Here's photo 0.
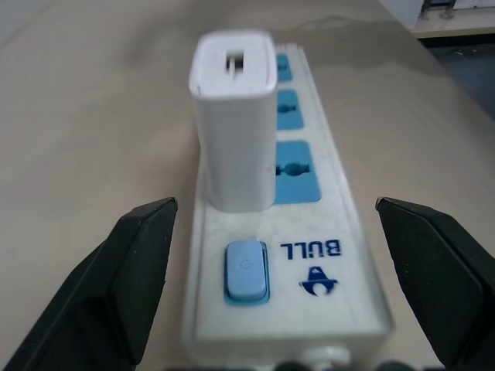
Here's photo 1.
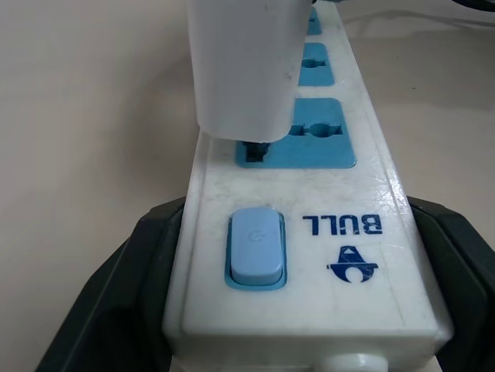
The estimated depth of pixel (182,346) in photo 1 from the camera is 0.07 metres.
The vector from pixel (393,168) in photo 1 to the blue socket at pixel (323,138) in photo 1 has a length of 0.02 metres.
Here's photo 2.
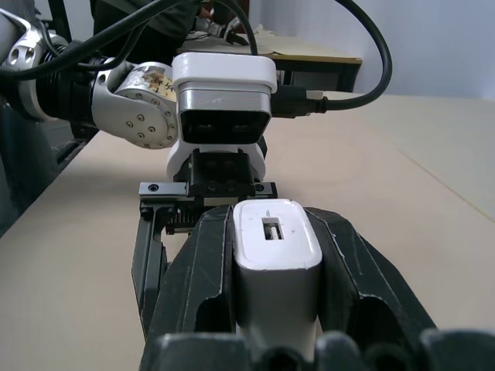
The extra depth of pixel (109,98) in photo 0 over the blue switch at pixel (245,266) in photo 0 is 0.13 metres.
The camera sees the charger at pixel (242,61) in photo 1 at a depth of 0.07 metres.
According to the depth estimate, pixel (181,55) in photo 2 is 0.13 metres from the camera.
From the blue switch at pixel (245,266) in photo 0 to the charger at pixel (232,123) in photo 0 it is 0.04 metres.
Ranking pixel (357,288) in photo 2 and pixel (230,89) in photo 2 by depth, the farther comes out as pixel (230,89) in photo 2.
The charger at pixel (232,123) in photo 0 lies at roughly 0.08 metres from the camera.
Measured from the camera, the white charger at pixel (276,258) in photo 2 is 0.07 metres away.
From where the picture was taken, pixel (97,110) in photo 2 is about 0.23 metres away.
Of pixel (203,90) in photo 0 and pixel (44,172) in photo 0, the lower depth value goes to pixel (203,90) in photo 0.
